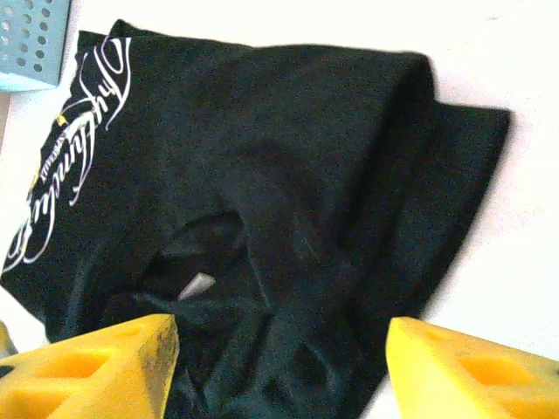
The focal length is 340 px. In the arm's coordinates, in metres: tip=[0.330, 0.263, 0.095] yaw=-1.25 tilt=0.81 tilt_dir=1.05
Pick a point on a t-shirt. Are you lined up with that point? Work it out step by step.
T-shirt: pixel (280, 196)
Going straight down, the gripper lands at: (370, 300)
Gap right in the image: about -0.025 m
Gap up in the image: about 0.043 m
Image right, in the arm's axes = (cos(yaw), sin(yaw)) = (cos(-1.25), sin(-1.25)) = (0.315, -0.949)
Image up, in the arm's axes = (-sin(yaw), cos(yaw)) = (0.949, 0.315)
Move = gap right * image right + gap up * image up = -0.025 * (0.315, -0.949) + 0.043 * (0.949, 0.315) = (0.033, 0.037) m
New position = tip + move = (0.330, 0.263) + (0.033, 0.037) = (0.363, 0.300) m
Distance to move = sqrt(0.033^2 + 0.037^2) = 0.050 m
Lined up (within 0.02 m)? 0.050 >= 0.02, so no
